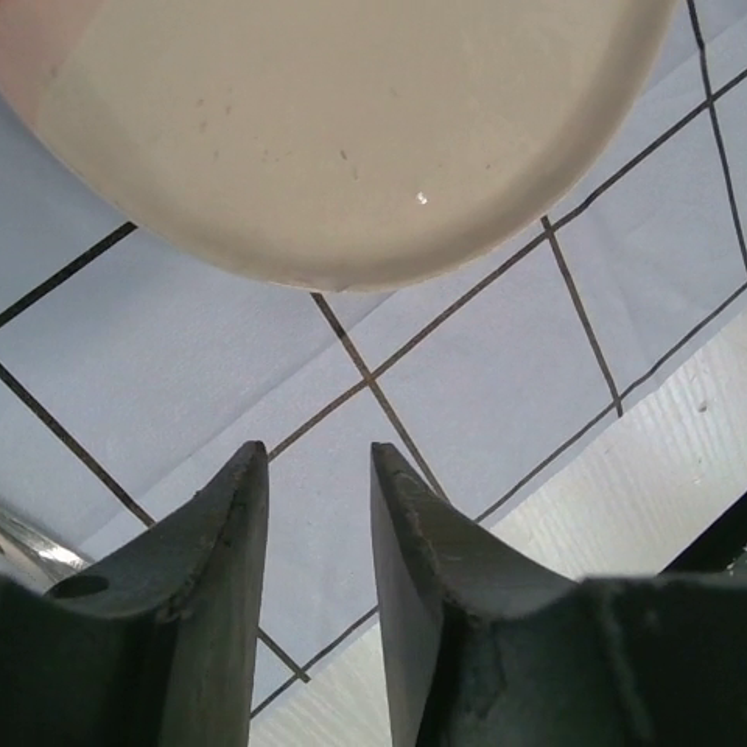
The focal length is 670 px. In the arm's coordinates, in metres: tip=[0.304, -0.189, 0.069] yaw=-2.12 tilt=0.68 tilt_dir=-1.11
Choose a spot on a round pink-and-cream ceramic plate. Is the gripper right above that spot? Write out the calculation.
Round pink-and-cream ceramic plate: pixel (333, 140)
Spot straight below the gripper: (240, 378)
Gap right in the picture ≈ 0.027 m
Gap up in the picture ≈ 0.067 m
Picture right, in the arm's axes = (cos(yaw), sin(yaw)) = (cos(-2.12), sin(-2.12)) = (-0.522, -0.853)
Picture up, in the arm's axes = (-sin(yaw), cos(yaw)) = (0.853, -0.522)
Move = gap right × picture right + gap up × picture up = 0.027 × (-0.522, -0.853) + 0.067 × (0.853, -0.522) = (0.043, -0.058) m
Goal = tip + move = (0.304, -0.189) + (0.043, -0.058) = (0.347, -0.247) m
Distance to move = √(0.043² + (-0.058)²) = 0.072 m
Lined up (within 0.02 m)? 0.072 ≥ 0.02, so no
